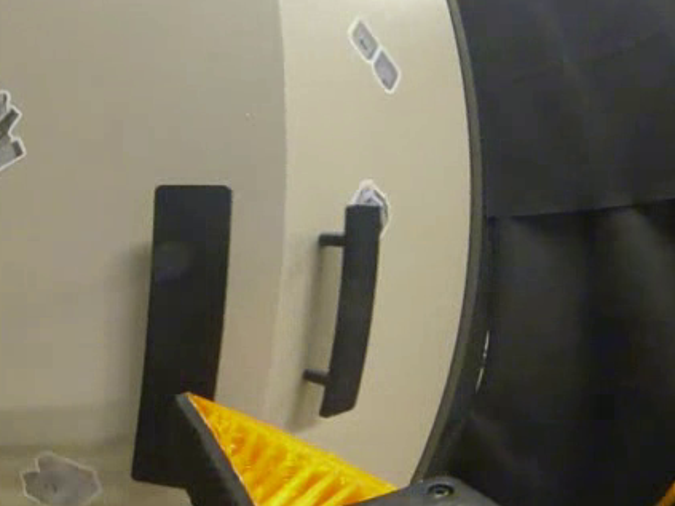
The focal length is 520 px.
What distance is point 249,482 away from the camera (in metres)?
0.111

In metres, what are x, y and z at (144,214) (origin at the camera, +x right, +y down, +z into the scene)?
(-0.079, -0.018, 0.198)

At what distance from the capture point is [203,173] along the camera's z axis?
0.659ft

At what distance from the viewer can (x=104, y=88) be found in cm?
18.9

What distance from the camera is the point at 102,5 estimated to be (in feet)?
0.608

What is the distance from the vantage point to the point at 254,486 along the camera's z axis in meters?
0.110

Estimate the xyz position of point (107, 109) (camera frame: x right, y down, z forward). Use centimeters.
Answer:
(-9.4, -6.9, 19.0)

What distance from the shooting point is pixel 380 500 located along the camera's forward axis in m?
0.099

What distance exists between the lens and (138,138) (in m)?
0.194

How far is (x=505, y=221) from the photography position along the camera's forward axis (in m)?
1.397

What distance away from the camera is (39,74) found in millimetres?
181
